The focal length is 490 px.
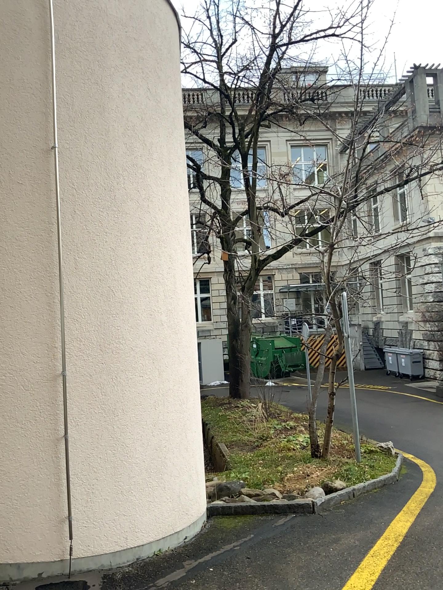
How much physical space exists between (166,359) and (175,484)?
96cm

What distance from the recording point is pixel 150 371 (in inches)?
142

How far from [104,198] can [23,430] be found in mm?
1648

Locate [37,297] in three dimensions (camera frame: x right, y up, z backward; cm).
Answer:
(-120, -6, -320)

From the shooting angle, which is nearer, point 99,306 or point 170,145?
point 99,306

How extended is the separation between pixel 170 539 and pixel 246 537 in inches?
23.6

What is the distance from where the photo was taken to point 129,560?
336 centimetres

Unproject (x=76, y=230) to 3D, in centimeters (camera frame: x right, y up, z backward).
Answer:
(-98, 40, -334)

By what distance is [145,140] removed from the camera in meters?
3.83

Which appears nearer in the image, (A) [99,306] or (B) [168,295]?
(A) [99,306]

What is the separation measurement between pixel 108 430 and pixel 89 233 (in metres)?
1.37

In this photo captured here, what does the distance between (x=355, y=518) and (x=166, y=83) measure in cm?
401

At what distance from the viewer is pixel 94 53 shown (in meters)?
3.53

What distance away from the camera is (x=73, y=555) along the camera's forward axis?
3.17 meters

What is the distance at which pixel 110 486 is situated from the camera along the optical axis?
131 inches

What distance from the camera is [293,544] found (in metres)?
3.69

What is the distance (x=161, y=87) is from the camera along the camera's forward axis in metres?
4.06

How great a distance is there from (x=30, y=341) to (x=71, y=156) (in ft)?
4.20

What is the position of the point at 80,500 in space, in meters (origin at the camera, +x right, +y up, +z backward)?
(-0.91, -1.39, -3.21)

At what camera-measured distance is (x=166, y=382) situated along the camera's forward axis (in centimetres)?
378

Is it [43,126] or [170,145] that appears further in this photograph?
[170,145]
